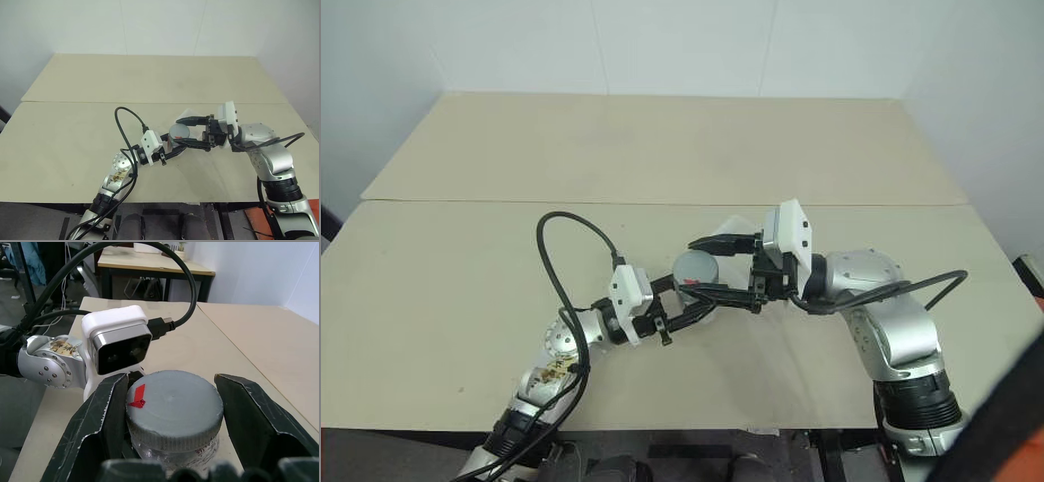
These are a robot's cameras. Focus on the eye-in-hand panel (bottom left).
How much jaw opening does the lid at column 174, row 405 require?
About 4.2 cm across.

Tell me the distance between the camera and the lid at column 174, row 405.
Roughly 8.8 cm from the viewpoint.

